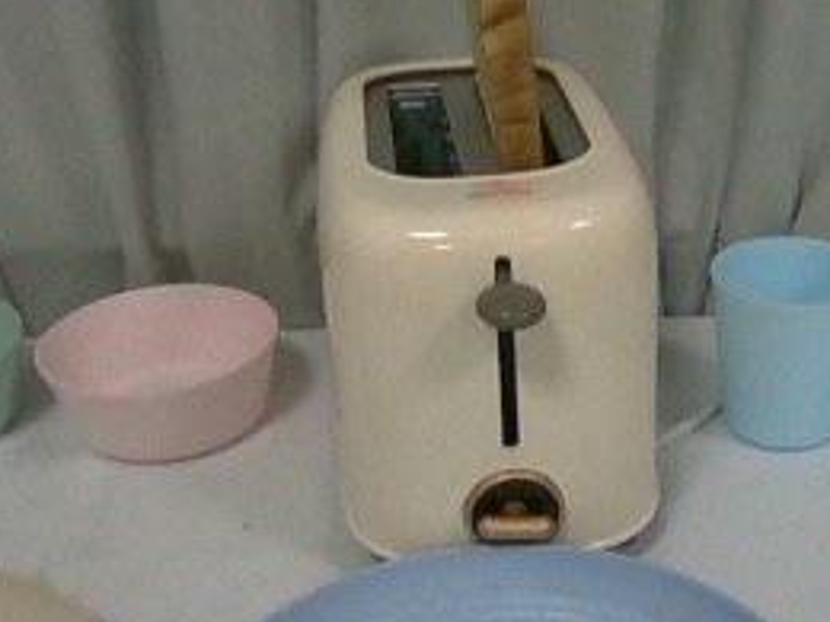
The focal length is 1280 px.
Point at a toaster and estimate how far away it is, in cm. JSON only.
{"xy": [493, 301], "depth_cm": 44.0}
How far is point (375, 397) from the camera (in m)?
0.483
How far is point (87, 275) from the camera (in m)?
0.701
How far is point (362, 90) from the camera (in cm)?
58.2
